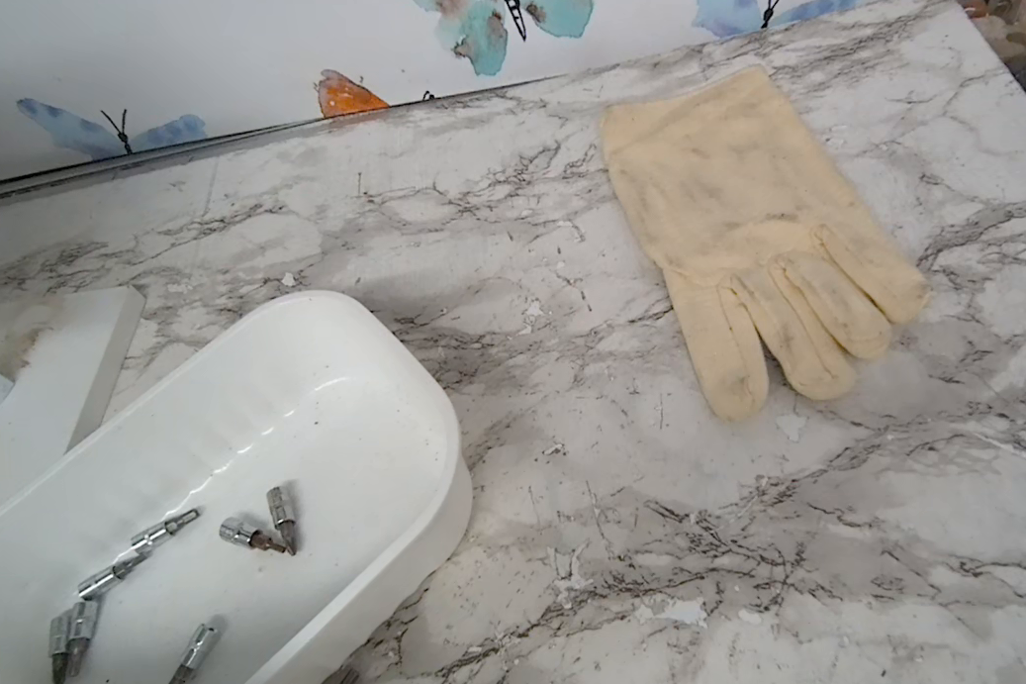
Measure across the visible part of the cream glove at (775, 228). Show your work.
Physical size ~ 12.8 cm
Edge pixels: (665, 277), (856, 194)
Size in pixels = sqrt((856 - 665)**2 + (277 - 194)**2) = 208 px
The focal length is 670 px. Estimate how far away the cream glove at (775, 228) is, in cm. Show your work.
Distance from the camera = focal length * physical size / size in pixels = 670 * 12.8 / 208 = 41.2 cm
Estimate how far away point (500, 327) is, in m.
0.41
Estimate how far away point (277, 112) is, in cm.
56.2
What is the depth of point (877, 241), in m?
0.38
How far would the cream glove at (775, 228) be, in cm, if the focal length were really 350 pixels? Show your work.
Distance from the camera = focal length * physical size / size in pixels = 350 * 12.8 / 208 = 21.5 cm
